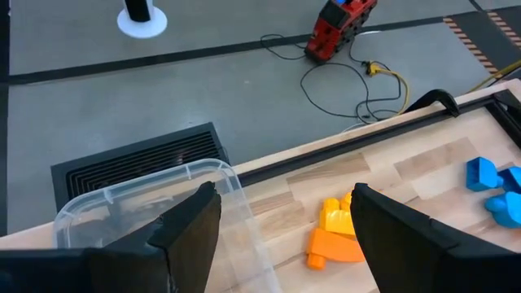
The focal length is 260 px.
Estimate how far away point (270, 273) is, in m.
0.271
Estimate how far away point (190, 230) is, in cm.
7.1
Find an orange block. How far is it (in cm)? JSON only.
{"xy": [330, 247], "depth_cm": 40.7}
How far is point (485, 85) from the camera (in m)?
1.986
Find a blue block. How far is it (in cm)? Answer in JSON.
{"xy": [501, 204], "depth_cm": 50.2}
